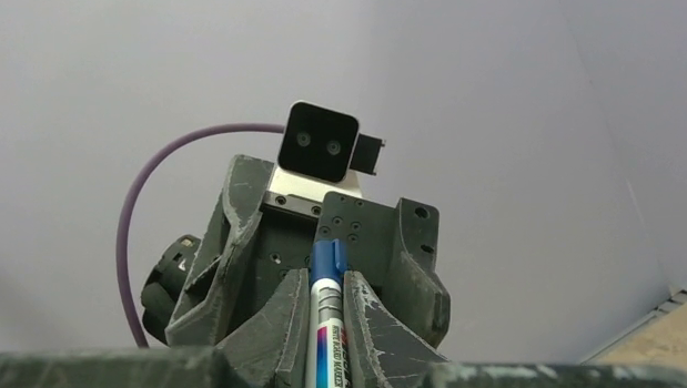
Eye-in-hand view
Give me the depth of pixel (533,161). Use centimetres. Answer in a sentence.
Relative to the camera, pixel (533,161) sits at a depth of 78.5 cm.
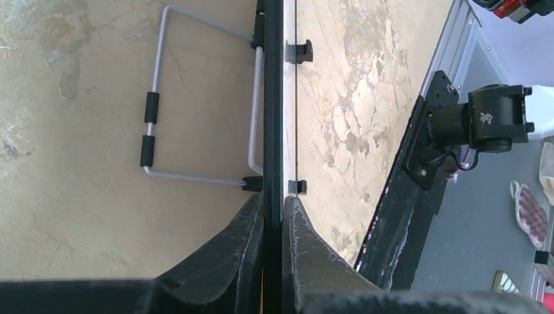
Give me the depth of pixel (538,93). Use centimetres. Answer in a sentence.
Relative to the camera, pixel (538,93) sits at a depth of 47.8 cm.
